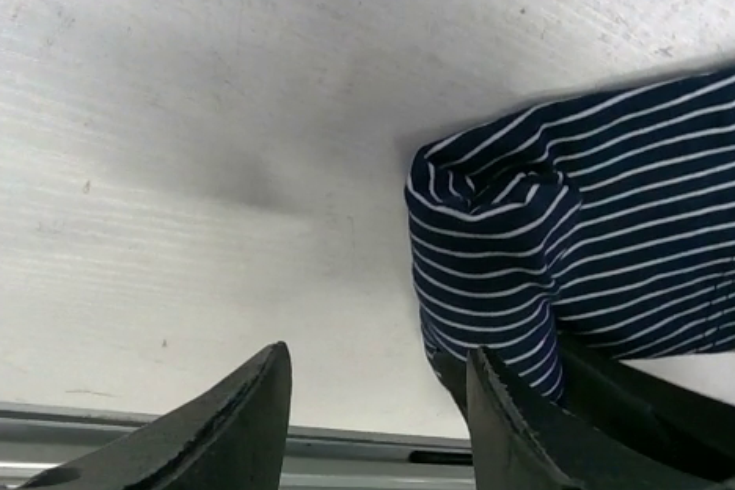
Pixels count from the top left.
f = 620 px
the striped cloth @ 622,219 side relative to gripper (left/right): right
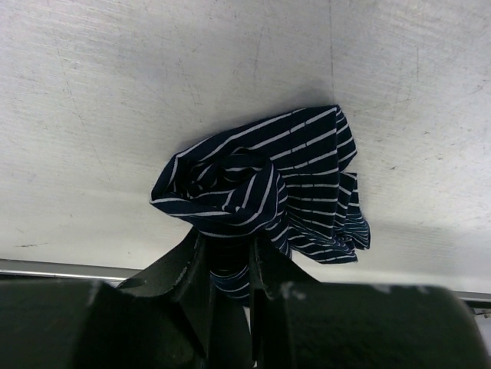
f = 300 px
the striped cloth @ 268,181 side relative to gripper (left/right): right
